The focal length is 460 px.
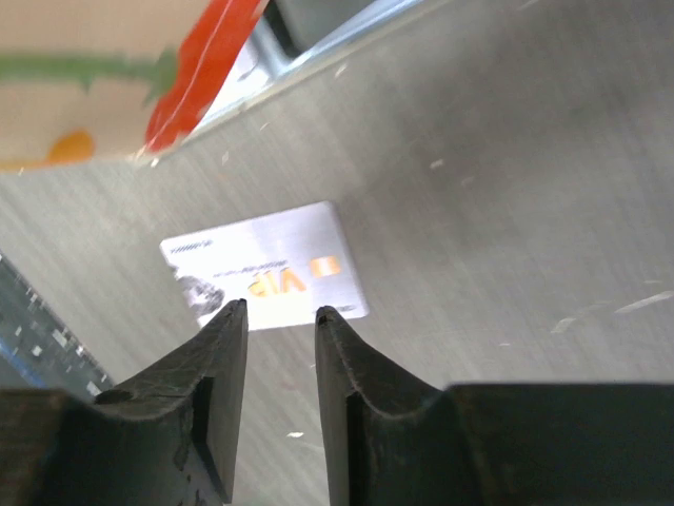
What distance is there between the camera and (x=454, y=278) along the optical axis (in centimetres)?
17.9

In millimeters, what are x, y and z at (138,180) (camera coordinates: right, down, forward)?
(-87, -32, 191)

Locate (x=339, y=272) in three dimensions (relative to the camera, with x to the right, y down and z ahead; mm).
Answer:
(1, 8, 189)

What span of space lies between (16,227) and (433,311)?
0.213 metres

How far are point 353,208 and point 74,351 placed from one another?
20.1cm

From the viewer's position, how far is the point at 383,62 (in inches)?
5.83

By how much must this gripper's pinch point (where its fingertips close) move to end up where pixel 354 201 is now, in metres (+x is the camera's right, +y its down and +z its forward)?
(0.025, -0.039, 0.025)

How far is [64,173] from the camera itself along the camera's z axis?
7.81 inches

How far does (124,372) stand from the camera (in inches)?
10.11

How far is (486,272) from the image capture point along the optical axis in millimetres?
174

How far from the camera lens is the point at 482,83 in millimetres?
145

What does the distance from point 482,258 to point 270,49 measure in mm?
105

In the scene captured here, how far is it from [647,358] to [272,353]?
15.1 cm

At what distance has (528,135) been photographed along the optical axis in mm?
149

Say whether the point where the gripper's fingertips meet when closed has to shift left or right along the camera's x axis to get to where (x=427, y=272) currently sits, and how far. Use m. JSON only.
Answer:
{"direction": "right", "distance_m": 0.053}

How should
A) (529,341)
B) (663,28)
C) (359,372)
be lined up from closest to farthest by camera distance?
(359,372) < (663,28) < (529,341)

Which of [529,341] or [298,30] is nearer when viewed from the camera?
[298,30]

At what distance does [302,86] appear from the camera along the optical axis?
157 mm

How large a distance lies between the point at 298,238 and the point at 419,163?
0.056 meters

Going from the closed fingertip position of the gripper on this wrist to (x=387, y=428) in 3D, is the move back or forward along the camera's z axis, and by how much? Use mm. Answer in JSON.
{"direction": "back", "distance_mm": 102}

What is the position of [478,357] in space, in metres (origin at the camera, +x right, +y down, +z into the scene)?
(0.057, 0.043, 0.193)

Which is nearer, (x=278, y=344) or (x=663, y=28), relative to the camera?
(x=663, y=28)

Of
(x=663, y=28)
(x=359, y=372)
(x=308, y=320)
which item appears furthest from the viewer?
(x=308, y=320)

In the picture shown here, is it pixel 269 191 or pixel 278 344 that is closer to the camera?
pixel 269 191

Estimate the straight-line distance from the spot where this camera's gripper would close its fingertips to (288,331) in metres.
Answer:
0.065

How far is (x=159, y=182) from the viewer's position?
0.619 feet

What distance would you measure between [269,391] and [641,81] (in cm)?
19.5
